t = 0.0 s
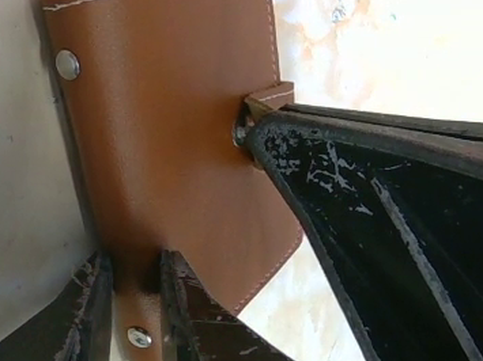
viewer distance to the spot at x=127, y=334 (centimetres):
15.5
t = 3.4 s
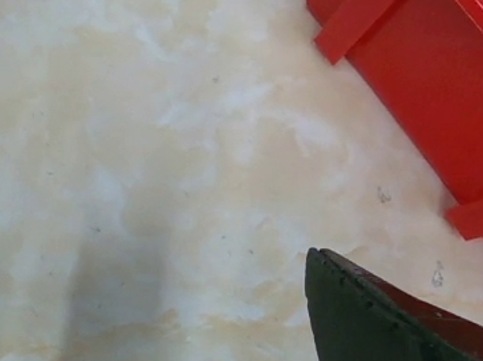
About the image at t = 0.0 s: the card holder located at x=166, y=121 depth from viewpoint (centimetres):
14.7
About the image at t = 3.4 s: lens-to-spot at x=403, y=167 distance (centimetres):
26.0
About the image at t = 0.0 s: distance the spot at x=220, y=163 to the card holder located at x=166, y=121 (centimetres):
2.7
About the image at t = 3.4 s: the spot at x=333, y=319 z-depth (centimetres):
13.5
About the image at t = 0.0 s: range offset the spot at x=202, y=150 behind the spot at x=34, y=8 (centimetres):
3.8
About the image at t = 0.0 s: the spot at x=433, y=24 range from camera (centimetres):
33.5
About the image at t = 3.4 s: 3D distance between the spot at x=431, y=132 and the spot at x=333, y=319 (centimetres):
13.5
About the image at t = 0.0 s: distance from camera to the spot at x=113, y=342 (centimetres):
15.9
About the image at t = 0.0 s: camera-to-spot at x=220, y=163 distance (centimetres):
16.9
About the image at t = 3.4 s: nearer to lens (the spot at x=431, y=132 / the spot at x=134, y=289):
spot at x=134, y=289
